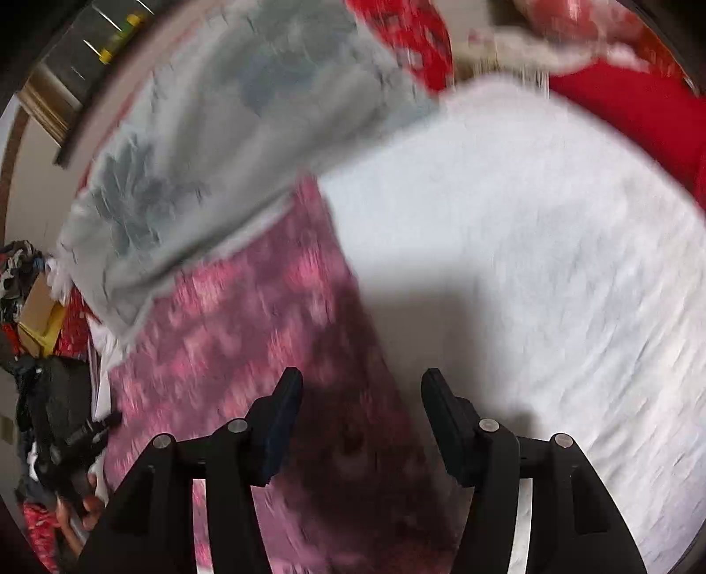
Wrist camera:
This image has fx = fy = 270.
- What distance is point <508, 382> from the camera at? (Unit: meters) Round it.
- Point <508, 382> lies at roughly 0.10m from the camera.
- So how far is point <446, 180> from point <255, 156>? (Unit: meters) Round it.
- From point <446, 180> to point <255, 156> it is 0.18m.
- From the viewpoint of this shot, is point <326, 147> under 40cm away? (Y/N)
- Y
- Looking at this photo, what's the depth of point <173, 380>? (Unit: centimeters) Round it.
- The range from the camera to point <173, 380> is 19cm.
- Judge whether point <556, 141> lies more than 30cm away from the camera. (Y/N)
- N
